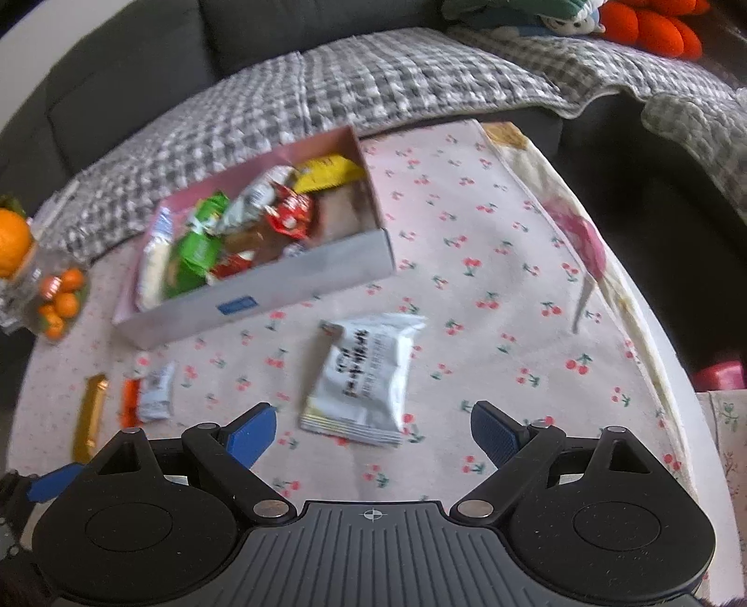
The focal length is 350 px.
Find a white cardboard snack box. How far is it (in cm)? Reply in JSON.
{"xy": [362, 257], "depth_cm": 24.2}
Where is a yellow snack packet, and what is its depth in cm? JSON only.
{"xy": [327, 171], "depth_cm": 30.2}
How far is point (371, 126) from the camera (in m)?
0.358
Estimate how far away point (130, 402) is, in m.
0.250
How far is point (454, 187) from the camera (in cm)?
30.1
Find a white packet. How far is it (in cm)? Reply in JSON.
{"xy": [356, 401], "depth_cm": 19.9}
